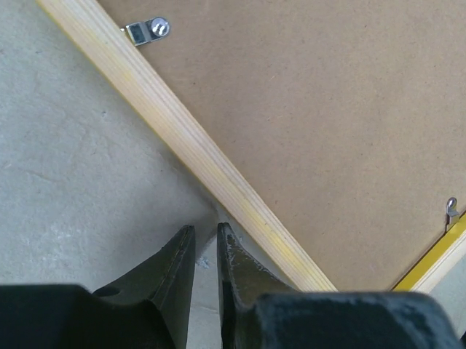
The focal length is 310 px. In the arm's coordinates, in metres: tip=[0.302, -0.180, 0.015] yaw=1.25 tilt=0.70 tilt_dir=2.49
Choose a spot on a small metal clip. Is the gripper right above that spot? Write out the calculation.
Small metal clip: at (146, 32)
Spot straight below the gripper: (204, 227)
Offset right in the image ≈ -0.025 m
Offset up in the image ≈ 0.084 m
Image right, in the arm's axes = (cos(yaw), sin(yaw)) = (cos(1.25), sin(1.25)) = (0.315, 0.949)
Image up, in the arm's axes = (-sin(yaw), cos(yaw)) = (-0.949, 0.315)
Move = offset right × image right + offset up × image up = -0.025 × (0.315, 0.949) + 0.084 × (-0.949, 0.315) = (-0.088, 0.003) m
Target = tip + move = (0.302, -0.180) + (-0.088, 0.003) = (0.214, -0.177) m
Length of the move = √((-0.088)² + 0.003²) = 0.088 m
Lined up (within 0.02 m)? 0.088 ≥ 0.02, so no
